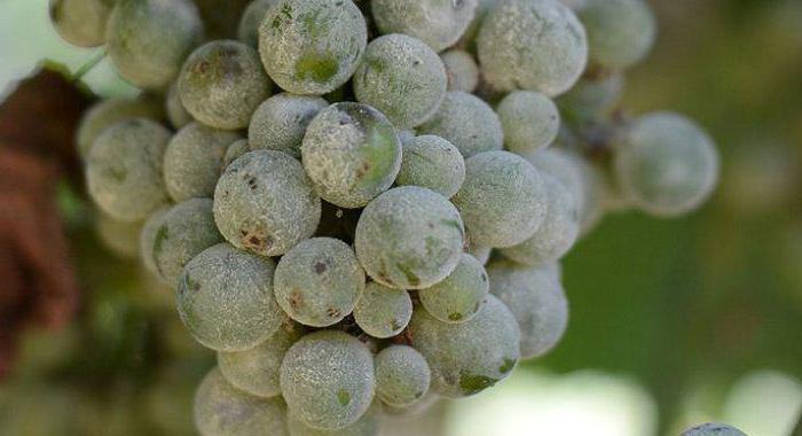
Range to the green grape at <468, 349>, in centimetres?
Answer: approx. 20.9 cm
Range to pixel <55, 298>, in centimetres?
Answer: approx. 26.1 cm
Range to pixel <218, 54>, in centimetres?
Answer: approx. 21.5 cm
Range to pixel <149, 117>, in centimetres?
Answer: approx. 24.1 cm
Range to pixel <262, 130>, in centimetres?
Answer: approx. 20.8 cm
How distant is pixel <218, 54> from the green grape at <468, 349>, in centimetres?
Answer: approx. 5.3 cm
